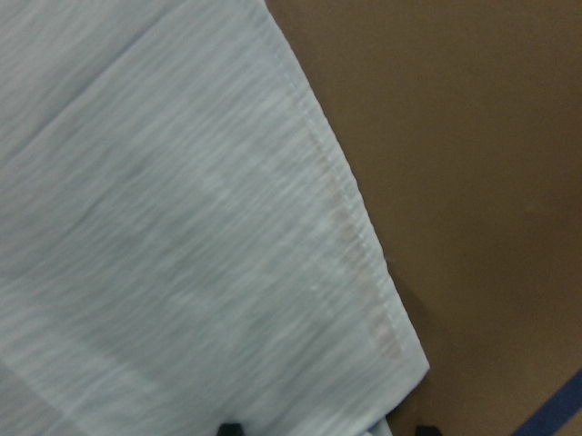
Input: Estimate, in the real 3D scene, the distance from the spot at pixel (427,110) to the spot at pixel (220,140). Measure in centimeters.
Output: 8 cm.
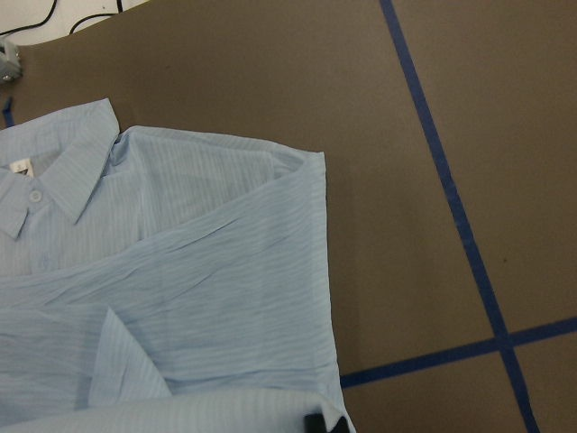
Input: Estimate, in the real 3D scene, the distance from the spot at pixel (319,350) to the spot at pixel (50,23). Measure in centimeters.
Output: 58 cm.
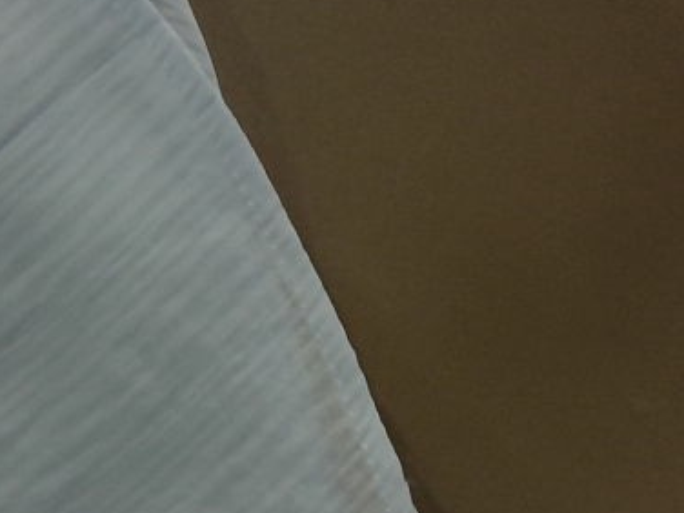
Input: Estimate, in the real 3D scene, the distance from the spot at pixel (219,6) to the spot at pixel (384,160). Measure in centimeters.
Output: 5 cm.
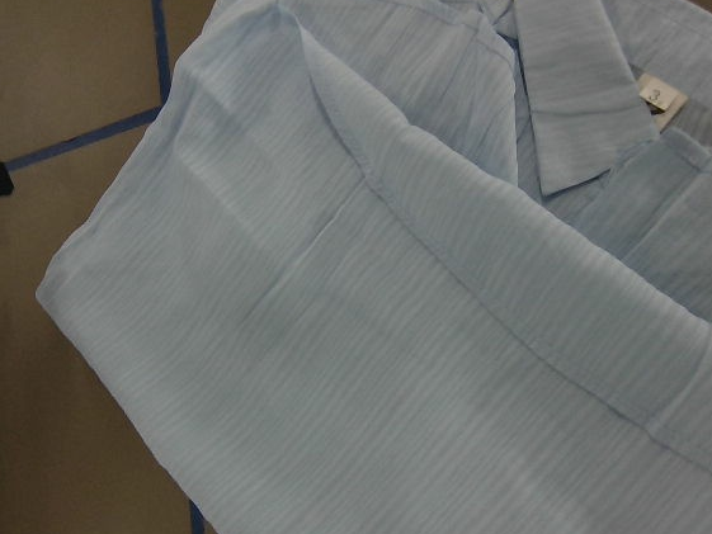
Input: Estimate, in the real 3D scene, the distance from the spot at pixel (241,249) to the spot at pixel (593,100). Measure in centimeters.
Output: 22 cm.
